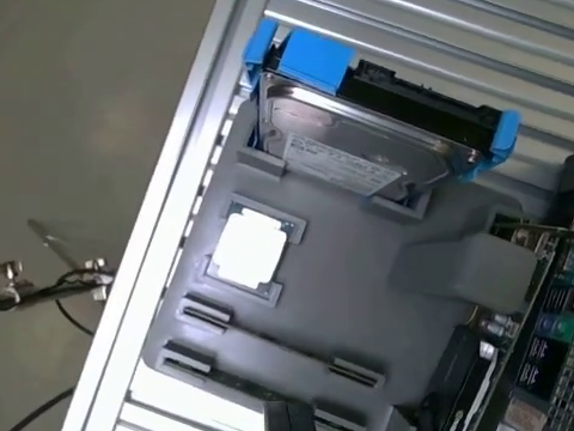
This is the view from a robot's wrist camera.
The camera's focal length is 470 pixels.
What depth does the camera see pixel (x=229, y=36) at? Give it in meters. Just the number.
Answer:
0.360
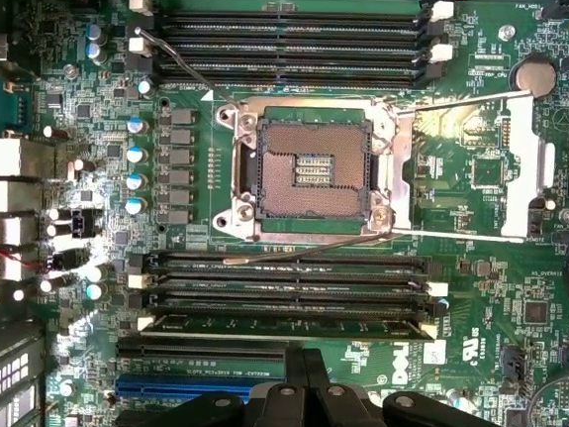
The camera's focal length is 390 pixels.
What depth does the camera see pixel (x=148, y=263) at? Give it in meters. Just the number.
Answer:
0.195
